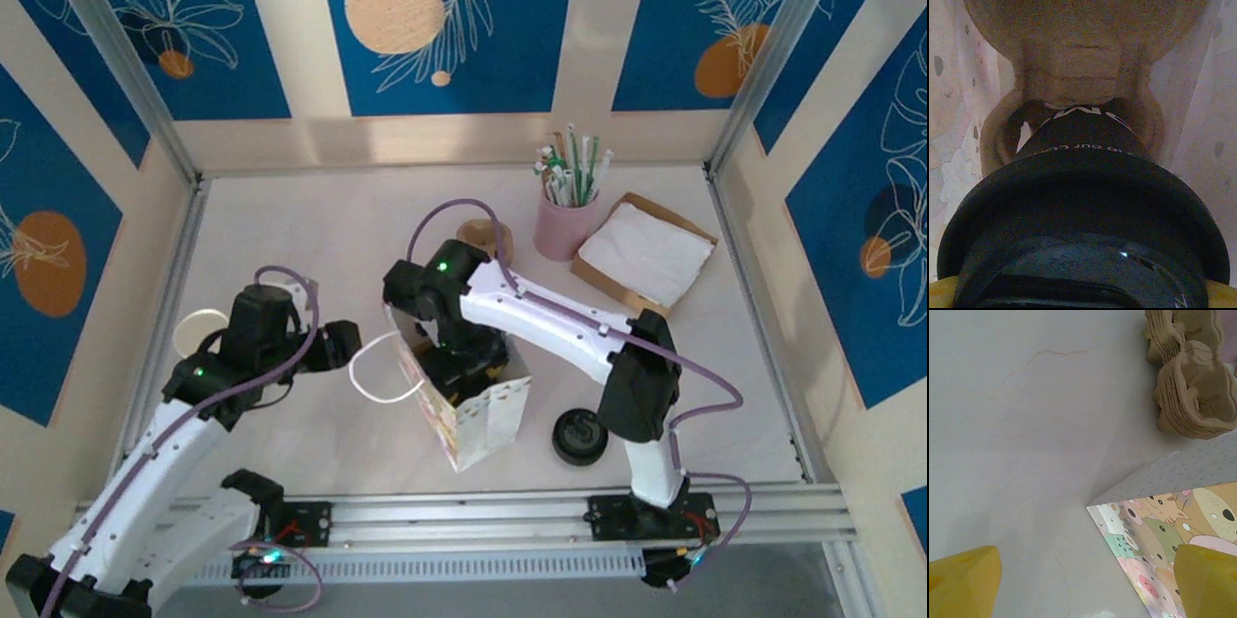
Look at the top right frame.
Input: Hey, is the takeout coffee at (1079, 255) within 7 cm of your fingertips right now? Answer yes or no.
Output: Yes
